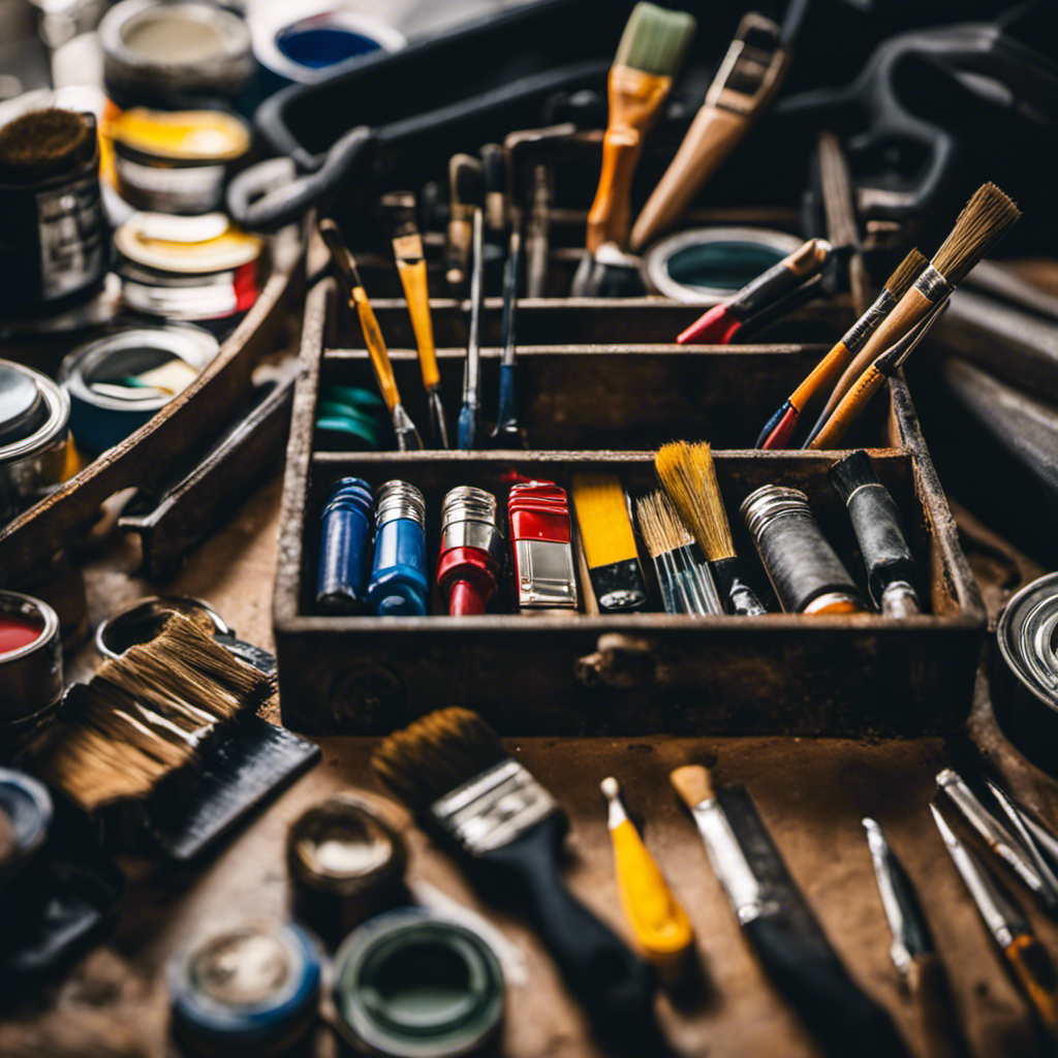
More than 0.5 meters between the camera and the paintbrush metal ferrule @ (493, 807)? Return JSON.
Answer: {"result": true}
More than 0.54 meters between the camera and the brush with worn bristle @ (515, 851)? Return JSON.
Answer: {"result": true}
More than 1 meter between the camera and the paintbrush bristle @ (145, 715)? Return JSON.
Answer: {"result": false}
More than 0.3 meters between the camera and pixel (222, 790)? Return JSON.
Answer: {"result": true}
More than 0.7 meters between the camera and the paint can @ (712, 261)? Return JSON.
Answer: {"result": true}
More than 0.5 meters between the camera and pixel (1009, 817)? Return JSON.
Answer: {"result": true}
